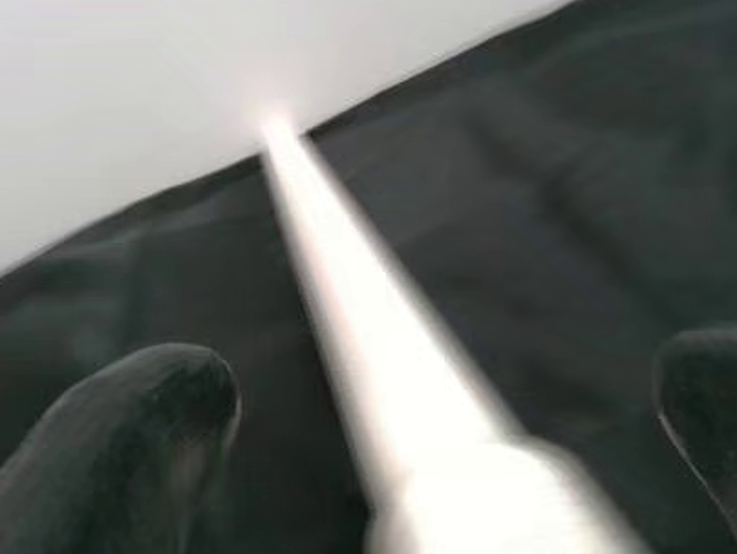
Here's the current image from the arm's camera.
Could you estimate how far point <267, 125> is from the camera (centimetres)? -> ~36.0 cm.
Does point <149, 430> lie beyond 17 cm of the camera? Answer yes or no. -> No.
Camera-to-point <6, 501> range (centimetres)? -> ~6.2 cm.
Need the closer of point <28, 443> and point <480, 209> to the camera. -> Point <28, 443>.
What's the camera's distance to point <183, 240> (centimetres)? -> ~36.3 cm.
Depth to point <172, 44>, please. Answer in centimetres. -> ~33.8 cm.
